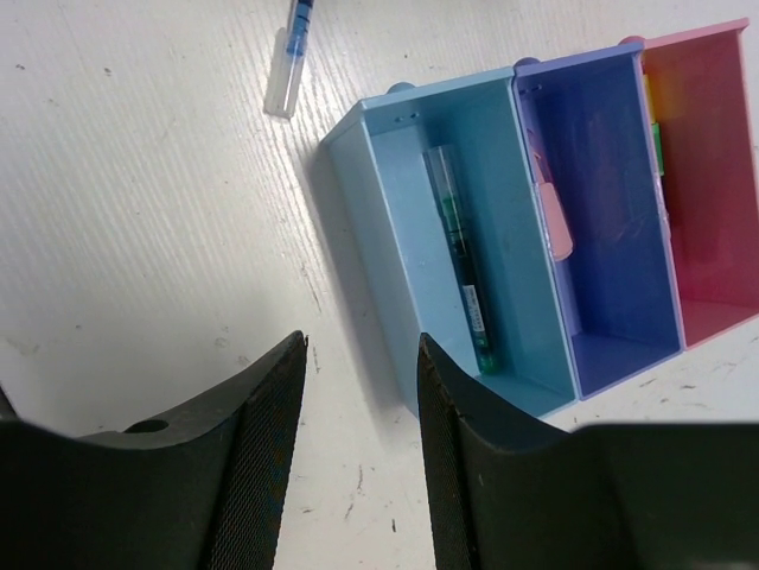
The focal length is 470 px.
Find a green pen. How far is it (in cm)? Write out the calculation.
Location: (439, 159)
Endpoints: (437, 148), (483, 372)
Apparent size = sqrt((483 - 437)^2 + (372 - 148)^2) = 229 px
Physical size: about 14.0 cm
Distance from the camera = focal length * physical size / apparent size = 470 * 14.0 / 229 = 28.7 cm
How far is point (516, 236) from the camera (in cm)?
23.6
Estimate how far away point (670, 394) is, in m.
0.360
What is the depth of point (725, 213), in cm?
28.1
